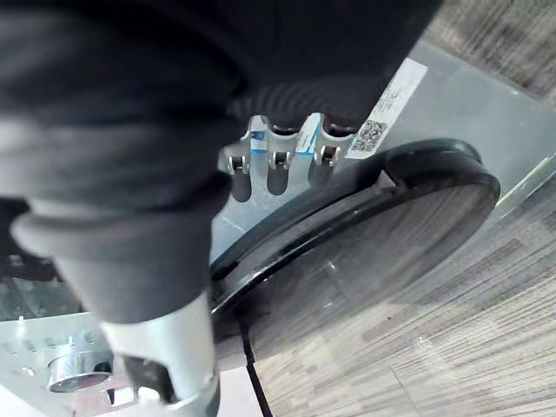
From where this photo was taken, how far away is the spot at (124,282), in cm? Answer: 6.1 cm
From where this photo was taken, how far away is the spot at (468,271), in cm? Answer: 60.9 cm
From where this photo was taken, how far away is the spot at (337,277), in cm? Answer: 28.7 cm
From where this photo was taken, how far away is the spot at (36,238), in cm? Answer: 5.0 cm
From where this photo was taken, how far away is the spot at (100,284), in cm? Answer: 6.0 cm
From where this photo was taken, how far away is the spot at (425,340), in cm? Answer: 72.7 cm
